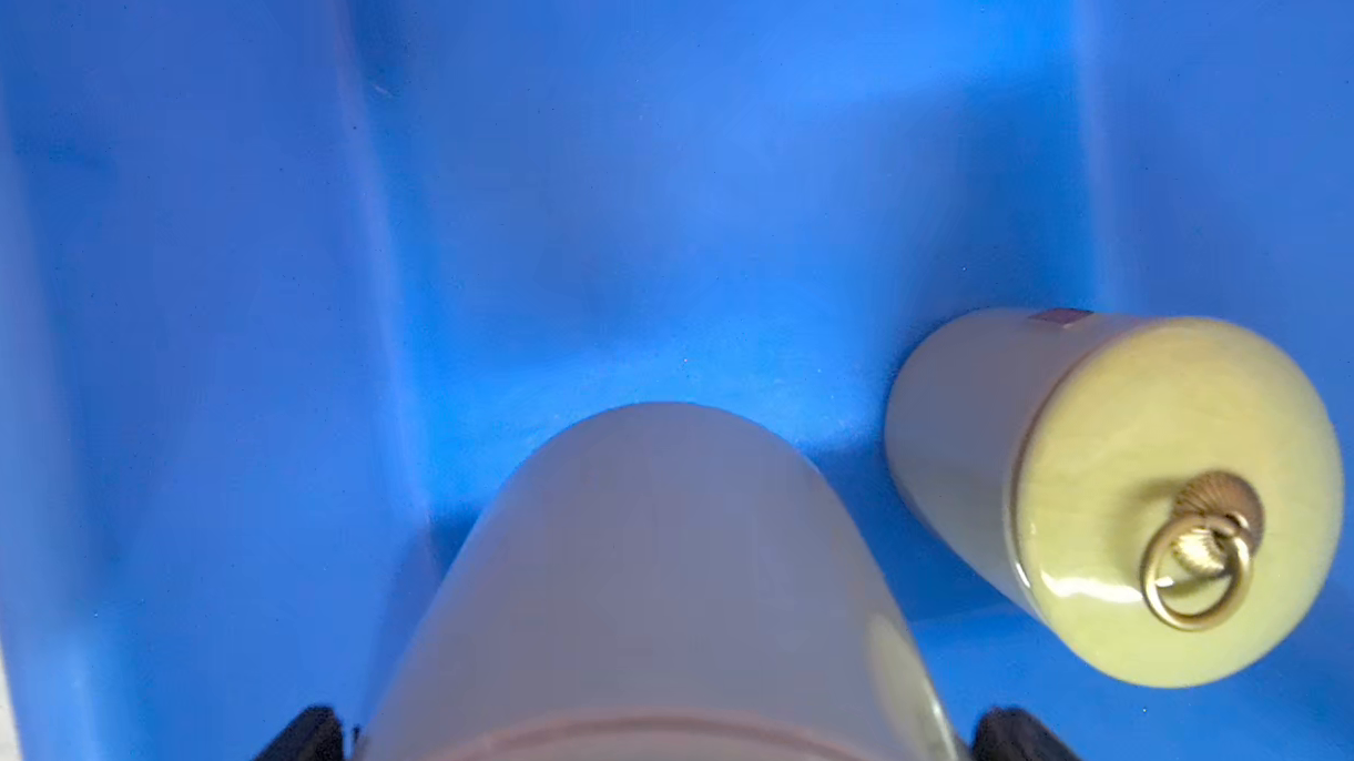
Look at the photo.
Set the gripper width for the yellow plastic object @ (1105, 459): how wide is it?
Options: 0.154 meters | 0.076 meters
0.076 meters
